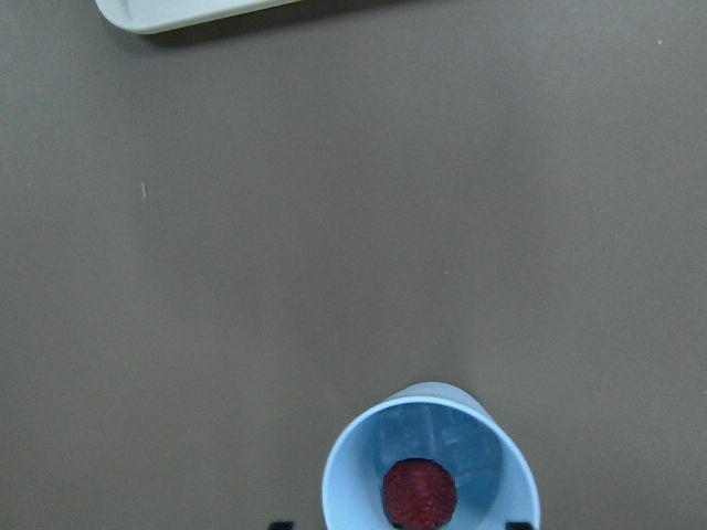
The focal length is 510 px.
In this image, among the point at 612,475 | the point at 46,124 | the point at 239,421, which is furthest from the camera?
the point at 46,124

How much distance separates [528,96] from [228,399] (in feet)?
0.75

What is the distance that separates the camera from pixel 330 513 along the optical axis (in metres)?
0.19

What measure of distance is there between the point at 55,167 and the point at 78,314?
92mm

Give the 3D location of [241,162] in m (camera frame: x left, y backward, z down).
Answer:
(0.064, -0.290, -0.057)

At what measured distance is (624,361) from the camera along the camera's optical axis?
0.25 meters

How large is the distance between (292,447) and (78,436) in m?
0.14

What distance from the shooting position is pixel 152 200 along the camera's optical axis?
0.985 feet

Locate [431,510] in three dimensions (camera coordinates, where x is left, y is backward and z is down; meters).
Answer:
(-0.034, -0.225, 0.109)

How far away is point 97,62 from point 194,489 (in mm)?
261

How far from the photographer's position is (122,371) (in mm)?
302

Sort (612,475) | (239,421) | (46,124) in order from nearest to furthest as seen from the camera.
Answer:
(612,475) < (239,421) < (46,124)

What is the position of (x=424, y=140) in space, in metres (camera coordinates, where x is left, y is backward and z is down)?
(-0.037, -0.268, -0.065)

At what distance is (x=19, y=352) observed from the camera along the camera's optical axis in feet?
1.04

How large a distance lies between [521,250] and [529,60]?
0.317 feet

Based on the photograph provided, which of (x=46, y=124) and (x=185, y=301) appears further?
(x=46, y=124)

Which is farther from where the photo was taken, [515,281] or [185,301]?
[185,301]

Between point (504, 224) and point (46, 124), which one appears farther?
point (46, 124)

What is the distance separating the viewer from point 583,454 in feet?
0.82

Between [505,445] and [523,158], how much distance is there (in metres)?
0.14

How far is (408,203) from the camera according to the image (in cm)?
27.0

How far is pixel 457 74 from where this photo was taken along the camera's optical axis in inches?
10.47

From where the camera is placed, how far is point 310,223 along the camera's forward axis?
0.28 m
